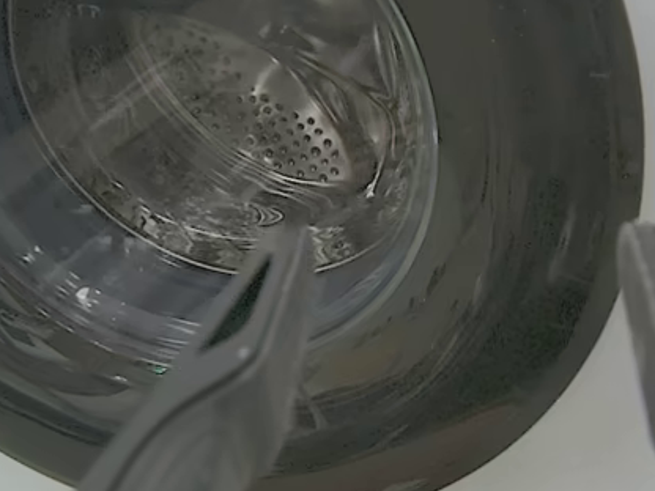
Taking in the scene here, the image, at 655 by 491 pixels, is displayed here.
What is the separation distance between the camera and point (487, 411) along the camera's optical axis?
419 mm

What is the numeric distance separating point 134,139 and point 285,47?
126 millimetres

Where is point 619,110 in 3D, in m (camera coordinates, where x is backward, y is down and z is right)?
(-0.319, -0.058, 0.124)

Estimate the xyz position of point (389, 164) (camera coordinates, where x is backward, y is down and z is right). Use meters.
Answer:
(-0.434, -0.045, 0.034)

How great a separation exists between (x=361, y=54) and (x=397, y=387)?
0.186 metres

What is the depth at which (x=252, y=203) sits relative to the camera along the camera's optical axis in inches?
19.85

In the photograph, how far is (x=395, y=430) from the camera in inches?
17.72

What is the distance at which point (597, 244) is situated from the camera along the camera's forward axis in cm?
34.5

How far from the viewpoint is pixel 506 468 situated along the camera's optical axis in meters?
0.499

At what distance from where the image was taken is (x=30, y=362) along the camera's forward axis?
52.4cm

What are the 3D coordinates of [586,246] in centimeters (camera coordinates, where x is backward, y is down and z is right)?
(-34.9, 0.1, 11.9)

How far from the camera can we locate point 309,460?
0.475 m

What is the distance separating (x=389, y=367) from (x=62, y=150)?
246mm

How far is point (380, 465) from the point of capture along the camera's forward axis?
46.0cm

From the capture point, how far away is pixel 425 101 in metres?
0.375

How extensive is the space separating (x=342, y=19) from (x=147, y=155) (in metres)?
0.169
